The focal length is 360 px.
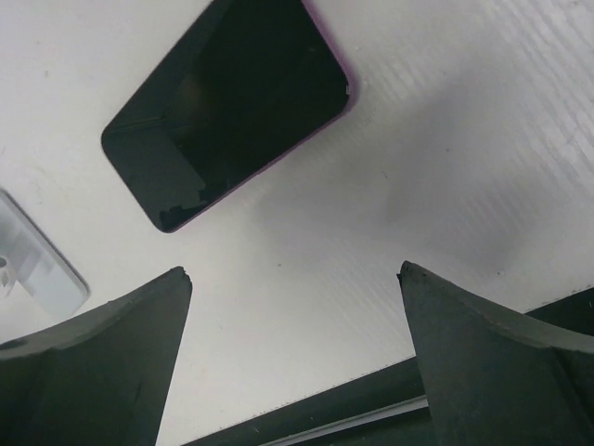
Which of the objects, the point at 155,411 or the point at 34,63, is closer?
the point at 155,411

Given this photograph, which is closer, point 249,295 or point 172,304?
point 172,304

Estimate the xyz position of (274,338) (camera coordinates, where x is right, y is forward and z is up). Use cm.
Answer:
(-1.5, 22.7, -7.0)

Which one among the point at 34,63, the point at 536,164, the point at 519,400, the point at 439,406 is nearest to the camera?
the point at 519,400

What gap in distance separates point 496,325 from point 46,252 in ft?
1.022

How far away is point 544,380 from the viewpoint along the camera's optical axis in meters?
0.062

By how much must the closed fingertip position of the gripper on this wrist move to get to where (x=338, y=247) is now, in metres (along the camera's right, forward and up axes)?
(0.022, 0.034, 0.008)

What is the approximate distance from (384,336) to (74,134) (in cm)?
22.1

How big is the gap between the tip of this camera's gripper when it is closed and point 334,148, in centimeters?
5.8

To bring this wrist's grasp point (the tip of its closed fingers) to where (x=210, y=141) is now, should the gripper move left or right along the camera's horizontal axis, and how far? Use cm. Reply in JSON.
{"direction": "left", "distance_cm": 4.2}

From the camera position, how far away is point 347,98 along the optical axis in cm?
14.7

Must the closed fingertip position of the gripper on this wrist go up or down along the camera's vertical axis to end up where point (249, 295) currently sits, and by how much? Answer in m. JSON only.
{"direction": "down", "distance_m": 0.023}

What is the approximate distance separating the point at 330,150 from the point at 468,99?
0.193 feet

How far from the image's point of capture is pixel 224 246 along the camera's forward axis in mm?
212

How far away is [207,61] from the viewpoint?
16.3 centimetres

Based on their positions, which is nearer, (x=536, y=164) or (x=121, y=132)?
(x=536, y=164)

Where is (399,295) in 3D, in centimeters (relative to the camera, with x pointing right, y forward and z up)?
(5.1, 18.1, -3.4)

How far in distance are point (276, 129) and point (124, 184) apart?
0.379ft

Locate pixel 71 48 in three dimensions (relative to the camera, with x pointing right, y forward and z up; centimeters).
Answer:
(-12.5, 19.7, 9.9)

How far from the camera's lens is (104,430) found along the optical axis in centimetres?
8.3

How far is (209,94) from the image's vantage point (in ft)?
0.554

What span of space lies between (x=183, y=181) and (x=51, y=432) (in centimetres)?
14.5

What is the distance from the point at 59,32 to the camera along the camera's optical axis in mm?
196

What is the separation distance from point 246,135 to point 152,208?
8.4 cm

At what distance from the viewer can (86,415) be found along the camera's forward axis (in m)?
0.077

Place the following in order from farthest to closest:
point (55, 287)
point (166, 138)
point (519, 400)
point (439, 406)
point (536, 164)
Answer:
point (55, 287) → point (166, 138) → point (536, 164) → point (439, 406) → point (519, 400)

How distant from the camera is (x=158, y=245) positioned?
0.233 m
